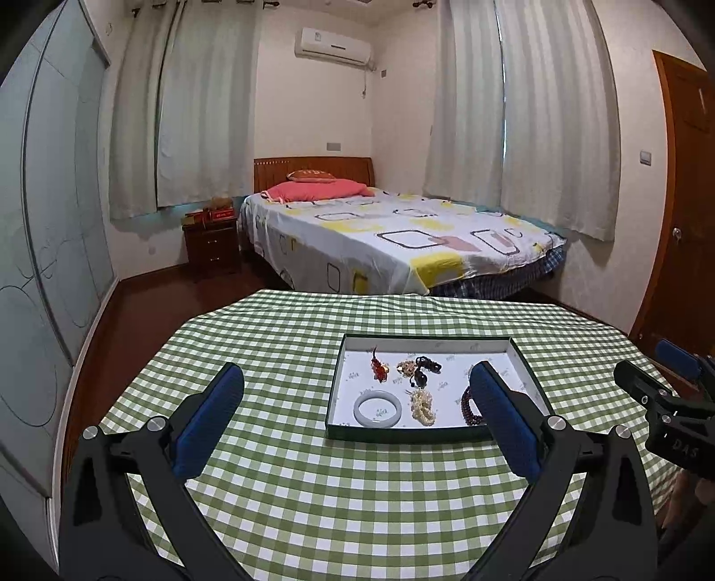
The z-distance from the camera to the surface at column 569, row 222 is 1.371 meters.
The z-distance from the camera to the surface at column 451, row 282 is 0.843 meters.
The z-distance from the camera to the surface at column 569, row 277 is 1.483 meters.
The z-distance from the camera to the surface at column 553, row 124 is 1.201 meters.
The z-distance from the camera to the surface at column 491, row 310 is 0.690 meters.
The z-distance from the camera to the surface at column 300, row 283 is 1.402 meters.
